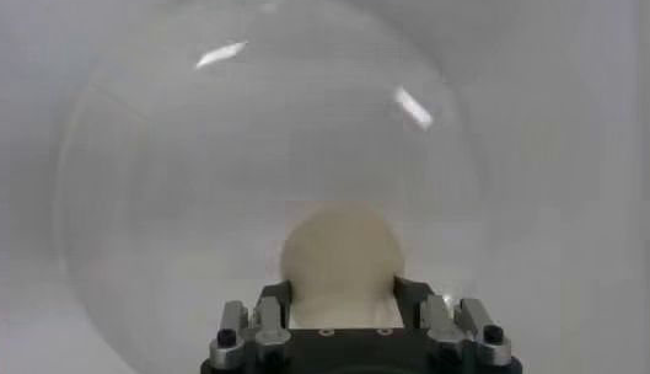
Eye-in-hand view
Query: whats closer to the camera point (628, 239) or point (356, 73)
Result: point (356, 73)
Query: whats closer to the camera point (246, 108) or point (543, 127)
Result: point (246, 108)
Query: Depth estimate for point (466, 217), please. Report lengths in inches. Number only.
Result: 13.5
